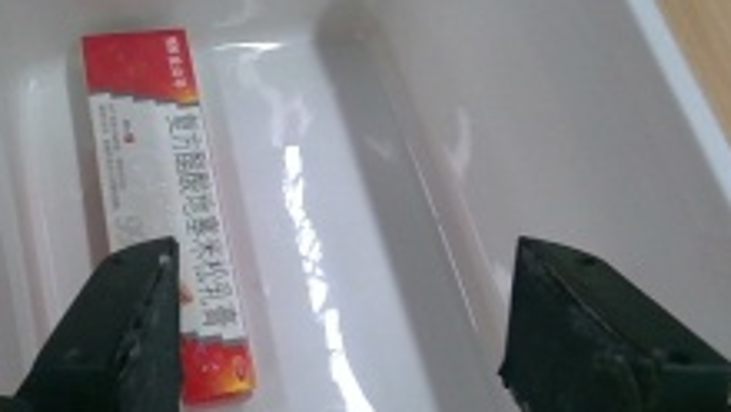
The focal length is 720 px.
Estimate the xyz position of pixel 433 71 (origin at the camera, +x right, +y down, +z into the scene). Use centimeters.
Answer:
(2.6, -5.2, 29.2)

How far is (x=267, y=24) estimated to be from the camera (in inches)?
11.84

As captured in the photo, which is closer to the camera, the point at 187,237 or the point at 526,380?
the point at 526,380

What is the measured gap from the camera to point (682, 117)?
0.189 m

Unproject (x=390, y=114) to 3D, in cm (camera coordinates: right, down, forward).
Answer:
(1.0, -3.8, 31.0)

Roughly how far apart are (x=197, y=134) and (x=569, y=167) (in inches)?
5.00

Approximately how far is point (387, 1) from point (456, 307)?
0.417ft

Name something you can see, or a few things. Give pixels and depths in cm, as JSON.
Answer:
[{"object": "bin", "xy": [559, 88], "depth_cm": 23.0}, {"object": "red-and-white box", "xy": [171, 207], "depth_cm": 24.4}]

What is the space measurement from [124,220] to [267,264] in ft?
0.190

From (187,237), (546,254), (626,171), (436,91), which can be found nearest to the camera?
(546,254)

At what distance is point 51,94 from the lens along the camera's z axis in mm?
274

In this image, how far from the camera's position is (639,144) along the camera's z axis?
20.4 cm

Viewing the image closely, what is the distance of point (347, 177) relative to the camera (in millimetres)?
294

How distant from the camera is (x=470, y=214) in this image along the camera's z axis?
289mm

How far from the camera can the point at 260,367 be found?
0.255 meters

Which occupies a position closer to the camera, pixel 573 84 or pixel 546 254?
pixel 546 254

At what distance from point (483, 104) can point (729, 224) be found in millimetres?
106

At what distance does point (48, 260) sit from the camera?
0.822ft
